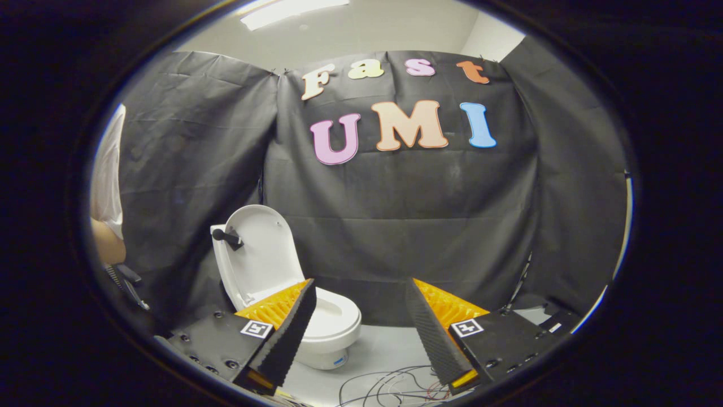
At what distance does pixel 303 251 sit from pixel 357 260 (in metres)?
0.316

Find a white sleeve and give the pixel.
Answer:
[110, 169]

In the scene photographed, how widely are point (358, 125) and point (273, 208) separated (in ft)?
2.315

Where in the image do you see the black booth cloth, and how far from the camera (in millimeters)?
(395,226), 827 millimeters

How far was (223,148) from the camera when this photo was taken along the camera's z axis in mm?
716

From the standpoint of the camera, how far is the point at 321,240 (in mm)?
932

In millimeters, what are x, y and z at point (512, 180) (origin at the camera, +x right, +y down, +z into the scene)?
(695, -168, 663)

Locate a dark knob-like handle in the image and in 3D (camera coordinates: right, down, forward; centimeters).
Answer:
(227, 237), at (-45.0, 9.9, 47.1)

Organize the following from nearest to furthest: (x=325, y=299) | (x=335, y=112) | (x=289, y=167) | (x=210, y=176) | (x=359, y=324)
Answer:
(x=359, y=324), (x=325, y=299), (x=210, y=176), (x=335, y=112), (x=289, y=167)

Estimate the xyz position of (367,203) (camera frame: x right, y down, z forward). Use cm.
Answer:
(0.9, -3.8, 86.3)

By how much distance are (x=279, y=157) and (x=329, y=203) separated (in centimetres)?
46.1

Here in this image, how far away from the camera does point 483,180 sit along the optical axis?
0.701 metres

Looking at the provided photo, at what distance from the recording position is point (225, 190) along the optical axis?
0.767 m

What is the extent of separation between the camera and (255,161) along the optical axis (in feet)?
3.030

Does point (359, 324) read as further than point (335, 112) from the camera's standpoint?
No

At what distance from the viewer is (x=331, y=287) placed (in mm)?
919

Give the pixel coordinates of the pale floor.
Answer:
(384, 350)

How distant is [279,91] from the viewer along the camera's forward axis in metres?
0.919

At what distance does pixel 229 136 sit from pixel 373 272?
1.148 meters

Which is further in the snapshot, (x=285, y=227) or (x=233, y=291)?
(x=285, y=227)

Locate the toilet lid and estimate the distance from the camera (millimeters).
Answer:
(265, 254), 656 millimeters

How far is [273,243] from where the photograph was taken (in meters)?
0.703
